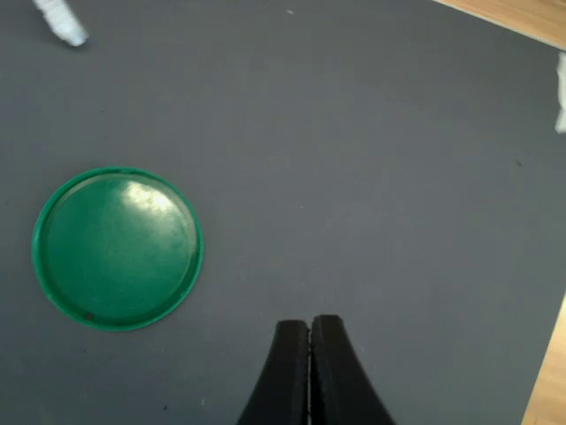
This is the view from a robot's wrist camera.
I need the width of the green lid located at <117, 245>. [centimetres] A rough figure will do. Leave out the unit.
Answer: 8
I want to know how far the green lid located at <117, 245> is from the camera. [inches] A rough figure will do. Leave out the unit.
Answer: 11
